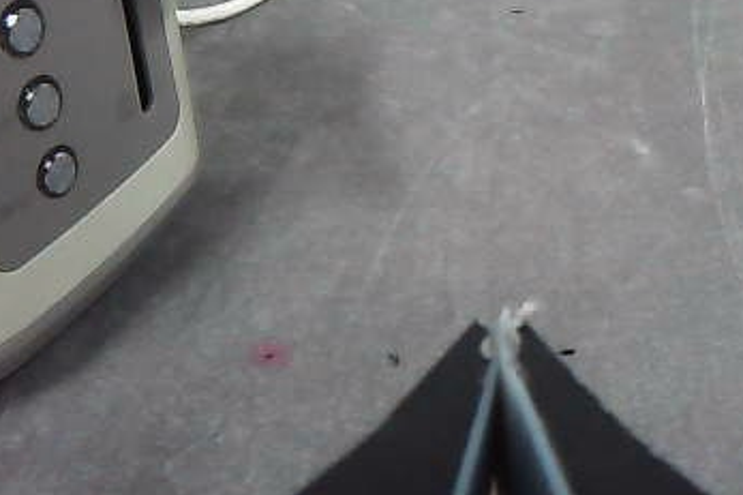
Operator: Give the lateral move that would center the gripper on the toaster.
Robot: left 12.2 centimeters
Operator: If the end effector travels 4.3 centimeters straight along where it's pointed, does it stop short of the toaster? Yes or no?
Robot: yes
